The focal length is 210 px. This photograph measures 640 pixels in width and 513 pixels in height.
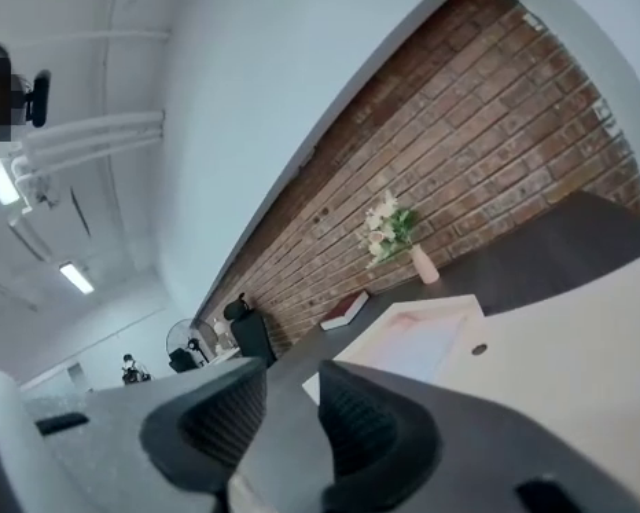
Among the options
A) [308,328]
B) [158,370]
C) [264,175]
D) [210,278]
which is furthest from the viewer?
[158,370]

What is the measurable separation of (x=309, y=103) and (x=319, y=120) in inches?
2.86

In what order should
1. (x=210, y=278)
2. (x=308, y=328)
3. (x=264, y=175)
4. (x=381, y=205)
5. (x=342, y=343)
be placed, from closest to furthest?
(x=381, y=205), (x=342, y=343), (x=264, y=175), (x=308, y=328), (x=210, y=278)

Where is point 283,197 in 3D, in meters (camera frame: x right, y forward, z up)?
(-0.193, 1.077, 0.319)

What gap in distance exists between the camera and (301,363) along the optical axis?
71.7 centimetres

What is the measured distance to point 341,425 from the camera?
79 millimetres

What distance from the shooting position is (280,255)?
1.272m

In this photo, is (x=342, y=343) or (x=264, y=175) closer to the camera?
(x=342, y=343)

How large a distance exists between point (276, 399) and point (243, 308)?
1160 millimetres

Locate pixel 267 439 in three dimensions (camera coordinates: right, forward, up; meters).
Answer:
(-0.114, 0.380, -0.430)

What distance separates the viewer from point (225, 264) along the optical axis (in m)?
1.565

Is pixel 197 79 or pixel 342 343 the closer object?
pixel 342 343

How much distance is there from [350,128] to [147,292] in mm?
4830

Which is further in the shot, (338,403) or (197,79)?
(197,79)

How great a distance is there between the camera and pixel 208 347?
9.193ft

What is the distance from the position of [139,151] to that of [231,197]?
5.785ft

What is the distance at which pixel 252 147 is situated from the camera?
88.4 centimetres

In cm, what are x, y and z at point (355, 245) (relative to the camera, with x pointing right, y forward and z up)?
(15.9, 93.7, 5.0)

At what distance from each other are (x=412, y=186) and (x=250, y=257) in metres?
1.196

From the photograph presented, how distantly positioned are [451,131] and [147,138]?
222.0 centimetres

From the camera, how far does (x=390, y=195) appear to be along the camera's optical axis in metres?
0.615

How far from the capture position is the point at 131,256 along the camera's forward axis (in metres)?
3.096

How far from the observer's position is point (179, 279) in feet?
8.892
